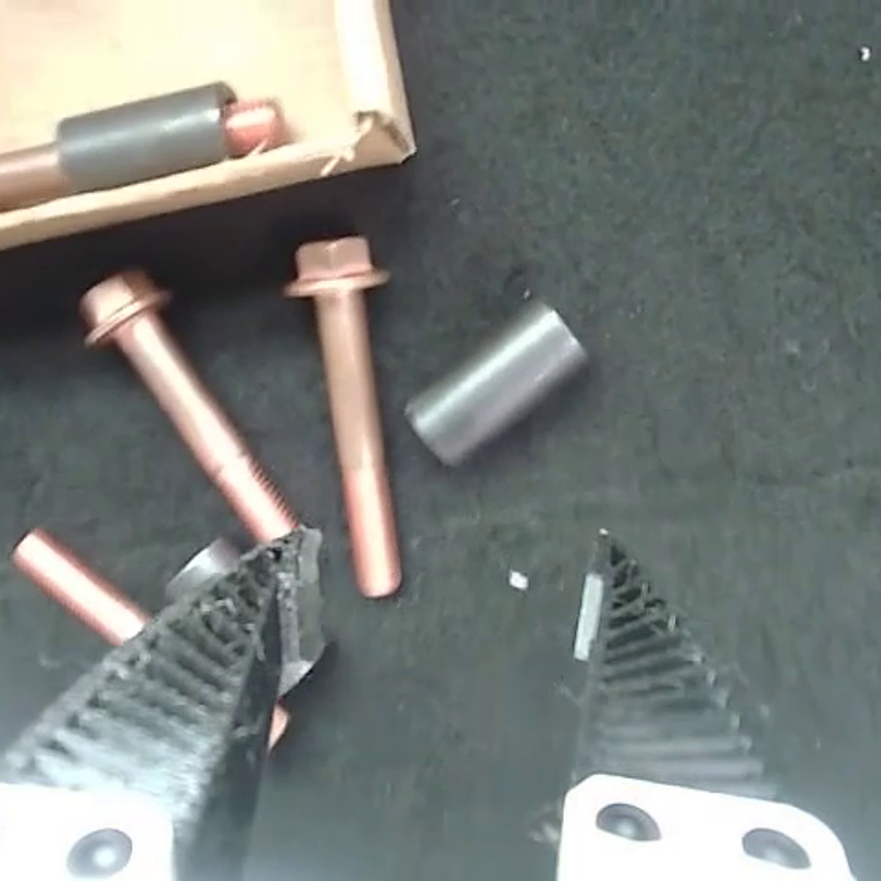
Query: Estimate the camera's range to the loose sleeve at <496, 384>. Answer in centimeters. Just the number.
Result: 16.3
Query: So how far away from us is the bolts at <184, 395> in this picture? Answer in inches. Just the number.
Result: 6.8
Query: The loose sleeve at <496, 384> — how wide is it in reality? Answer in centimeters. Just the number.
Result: 1.6
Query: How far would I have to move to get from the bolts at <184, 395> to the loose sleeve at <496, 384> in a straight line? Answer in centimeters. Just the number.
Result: 6.4
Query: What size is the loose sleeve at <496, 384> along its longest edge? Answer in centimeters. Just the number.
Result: 3.6
